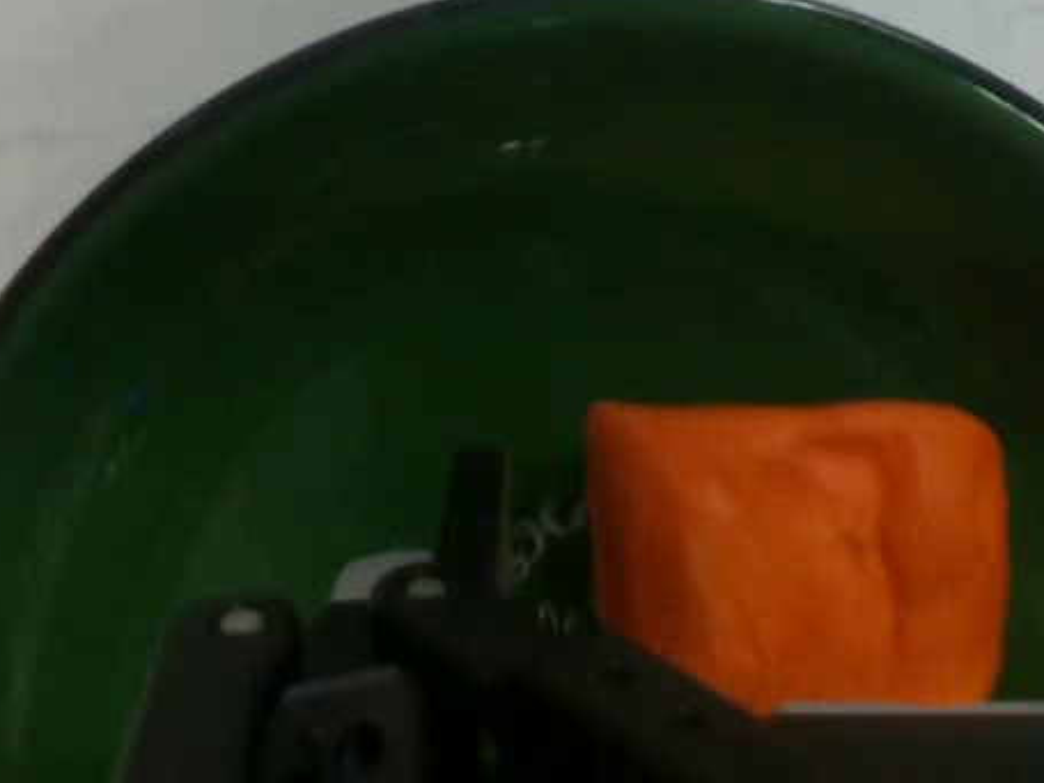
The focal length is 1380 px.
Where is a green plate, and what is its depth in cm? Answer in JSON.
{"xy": [313, 278], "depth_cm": 24.1}
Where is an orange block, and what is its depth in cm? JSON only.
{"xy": [799, 552], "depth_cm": 18.3}
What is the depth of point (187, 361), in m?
0.234
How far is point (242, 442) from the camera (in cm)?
23.8
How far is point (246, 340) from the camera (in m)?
0.238
